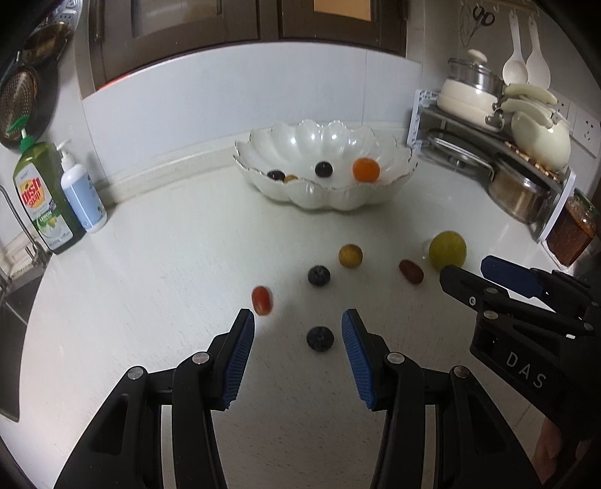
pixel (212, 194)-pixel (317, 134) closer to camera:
Pixel (212, 194).
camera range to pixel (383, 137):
374 mm.
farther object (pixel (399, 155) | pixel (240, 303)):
Pixel (399, 155).
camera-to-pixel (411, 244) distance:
270 mm.
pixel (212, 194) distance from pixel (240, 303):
224 mm.
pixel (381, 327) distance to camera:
197 mm.
